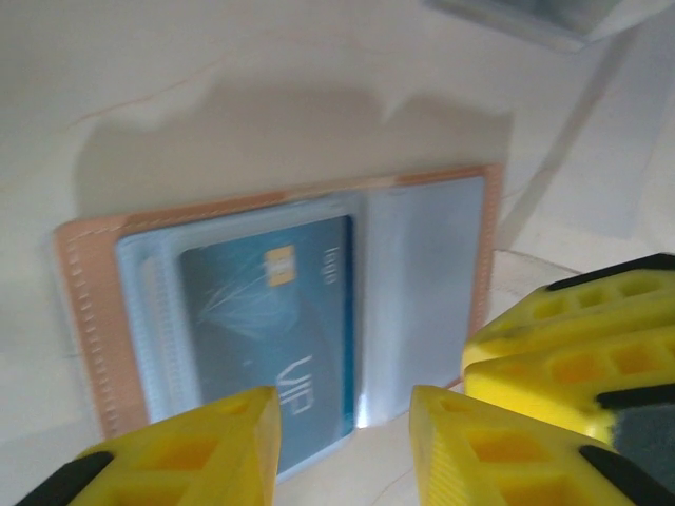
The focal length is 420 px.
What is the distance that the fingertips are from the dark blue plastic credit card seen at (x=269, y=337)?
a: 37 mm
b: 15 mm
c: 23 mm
a
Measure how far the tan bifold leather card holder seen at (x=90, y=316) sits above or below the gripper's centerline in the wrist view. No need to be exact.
Up 13 mm
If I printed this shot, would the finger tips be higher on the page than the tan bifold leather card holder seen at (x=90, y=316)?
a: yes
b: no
b
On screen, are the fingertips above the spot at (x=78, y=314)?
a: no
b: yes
a
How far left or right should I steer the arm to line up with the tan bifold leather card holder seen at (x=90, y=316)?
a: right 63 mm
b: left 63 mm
b
